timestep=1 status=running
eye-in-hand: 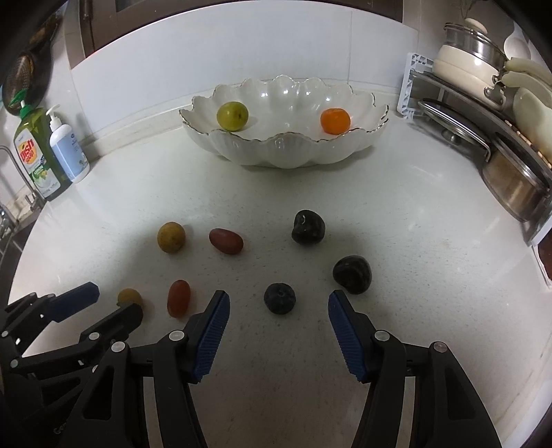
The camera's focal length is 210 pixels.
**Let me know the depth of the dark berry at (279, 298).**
It's roughly 139 millimeters from the lens.

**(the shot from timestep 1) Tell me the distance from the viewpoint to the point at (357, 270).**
Estimated at 139 millimeters.

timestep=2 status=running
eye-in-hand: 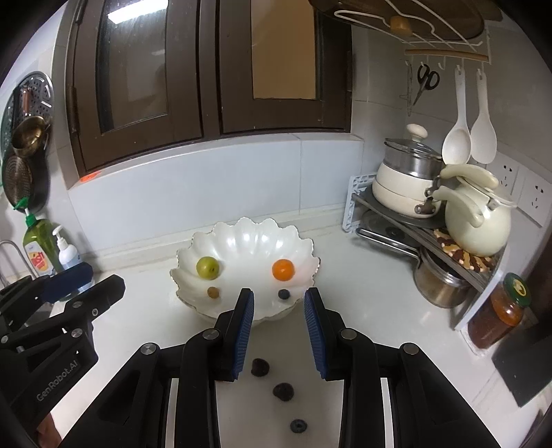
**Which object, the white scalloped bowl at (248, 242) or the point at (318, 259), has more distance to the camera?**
It would be the white scalloped bowl at (248, 242).

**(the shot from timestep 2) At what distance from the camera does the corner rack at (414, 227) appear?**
363 millimeters.

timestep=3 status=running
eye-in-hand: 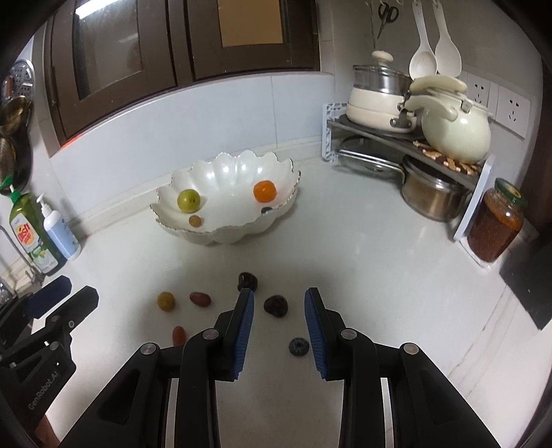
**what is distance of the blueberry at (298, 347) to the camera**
I'd say 208 millimeters.

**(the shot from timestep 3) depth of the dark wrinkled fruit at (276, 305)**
241 millimeters or so.

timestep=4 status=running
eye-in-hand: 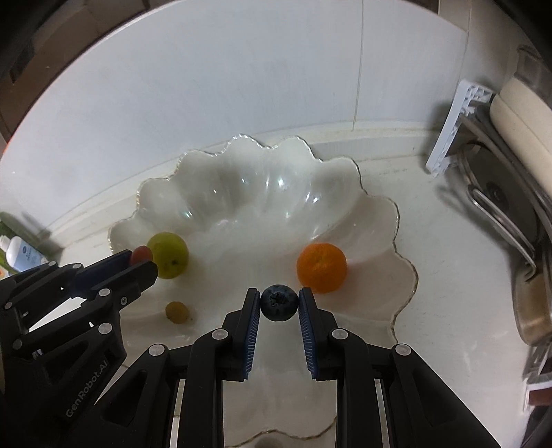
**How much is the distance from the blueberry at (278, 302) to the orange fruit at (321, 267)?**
~68 millimeters

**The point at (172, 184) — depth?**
Roughly 218 millimeters from the viewpoint.

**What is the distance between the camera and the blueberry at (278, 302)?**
About 111 millimeters from the camera.

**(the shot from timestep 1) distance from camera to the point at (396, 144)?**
Depth: 292 millimeters.

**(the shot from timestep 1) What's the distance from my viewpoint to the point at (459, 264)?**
Looks like 157 millimeters.

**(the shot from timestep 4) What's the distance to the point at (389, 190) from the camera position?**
Around 254 millimeters.

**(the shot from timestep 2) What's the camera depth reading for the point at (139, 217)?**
Somewhere near 426 millimeters.

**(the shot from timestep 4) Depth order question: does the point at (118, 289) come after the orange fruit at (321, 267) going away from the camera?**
no

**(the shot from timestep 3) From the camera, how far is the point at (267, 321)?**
It's roughly 248 millimeters from the lens.

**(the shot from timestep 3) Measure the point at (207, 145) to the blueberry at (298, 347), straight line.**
Around 459 millimeters.

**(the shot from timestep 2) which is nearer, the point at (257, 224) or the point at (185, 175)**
The point at (185, 175) sits closer.

